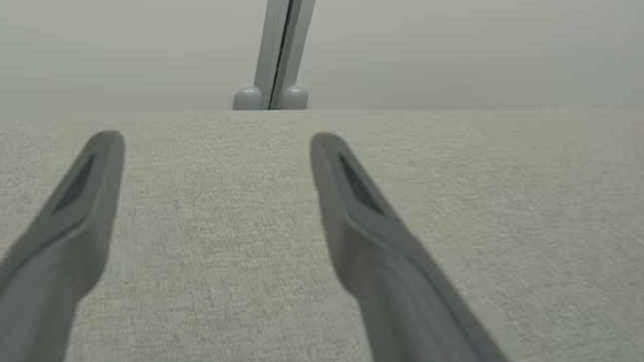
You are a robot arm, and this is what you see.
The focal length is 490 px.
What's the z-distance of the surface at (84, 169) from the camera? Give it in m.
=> 0.086 meters
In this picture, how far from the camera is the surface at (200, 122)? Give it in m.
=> 0.346 meters
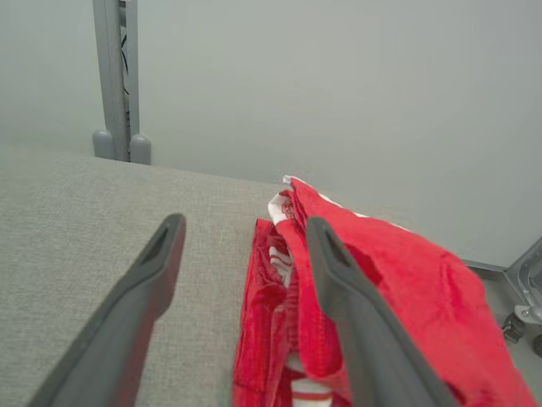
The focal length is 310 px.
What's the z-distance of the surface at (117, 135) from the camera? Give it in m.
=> 0.584 meters
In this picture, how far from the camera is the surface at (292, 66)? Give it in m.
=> 0.522 meters
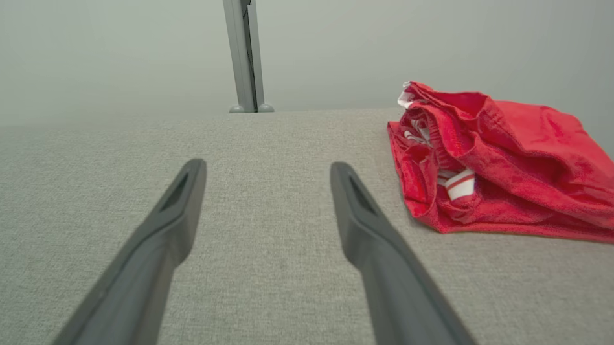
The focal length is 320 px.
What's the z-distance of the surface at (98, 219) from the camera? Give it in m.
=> 0.271 meters
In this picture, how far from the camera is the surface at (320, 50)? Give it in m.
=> 0.676 meters
